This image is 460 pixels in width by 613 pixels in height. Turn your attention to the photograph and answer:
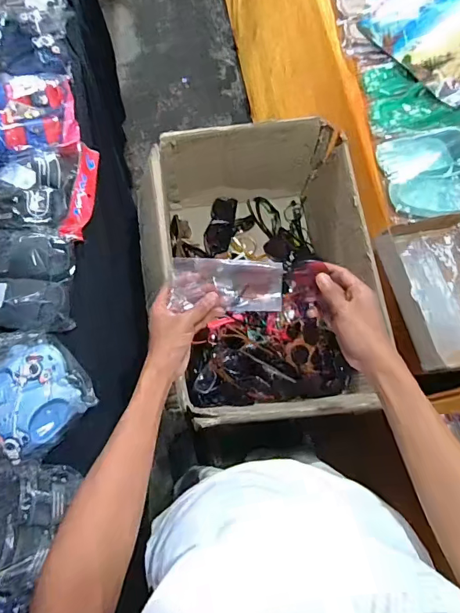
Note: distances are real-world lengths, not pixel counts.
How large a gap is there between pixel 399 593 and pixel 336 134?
74.2cm

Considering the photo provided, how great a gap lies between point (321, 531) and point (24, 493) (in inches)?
16.52

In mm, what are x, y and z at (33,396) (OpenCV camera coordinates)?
(-289, 126, 628)

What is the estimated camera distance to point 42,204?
0.726 m

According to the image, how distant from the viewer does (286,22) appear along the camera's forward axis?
1094 millimetres

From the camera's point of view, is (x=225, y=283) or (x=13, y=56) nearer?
(x=225, y=283)

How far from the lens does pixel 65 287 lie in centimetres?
72.3

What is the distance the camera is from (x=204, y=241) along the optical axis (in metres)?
0.987

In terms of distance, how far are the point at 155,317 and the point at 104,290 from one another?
0.512 metres

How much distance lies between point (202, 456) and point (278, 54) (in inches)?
46.62

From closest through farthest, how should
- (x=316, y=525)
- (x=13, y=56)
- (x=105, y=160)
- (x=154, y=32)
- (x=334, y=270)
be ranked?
(x=316, y=525) → (x=334, y=270) → (x=13, y=56) → (x=105, y=160) → (x=154, y=32)

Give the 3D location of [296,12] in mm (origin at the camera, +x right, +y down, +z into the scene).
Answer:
(168, -756, 1033)

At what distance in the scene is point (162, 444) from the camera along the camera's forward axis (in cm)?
129.1

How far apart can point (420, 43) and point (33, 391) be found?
0.978 metres

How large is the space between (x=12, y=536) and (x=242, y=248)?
670 mm

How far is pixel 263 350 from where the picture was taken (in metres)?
0.883

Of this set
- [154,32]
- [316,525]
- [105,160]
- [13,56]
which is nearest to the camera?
[316,525]

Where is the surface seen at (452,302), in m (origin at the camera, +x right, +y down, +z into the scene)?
(0.362, -0.017, 0.762)

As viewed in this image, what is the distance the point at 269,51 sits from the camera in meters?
1.259

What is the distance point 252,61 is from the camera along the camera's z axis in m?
1.408

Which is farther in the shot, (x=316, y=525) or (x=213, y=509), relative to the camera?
(x=213, y=509)

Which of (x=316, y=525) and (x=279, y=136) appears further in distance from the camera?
(x=279, y=136)

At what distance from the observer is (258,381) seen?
862 mm
